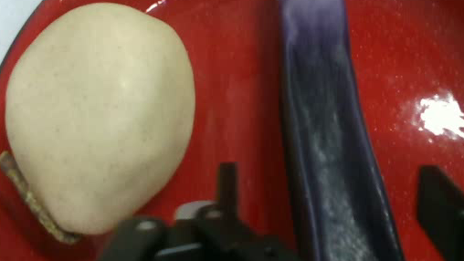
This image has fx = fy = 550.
Suppose the pale potato and the purple eggplant switched positions. On which side of the purple eggplant would the pale potato then be, left or right?
right

Should someone behind the camera, looking the same way, grab the purple eggplant with their left or right hand if they want to reach across their body?
left

If the camera panned right, would the pale potato's distance from the centre of the view grow?
yes

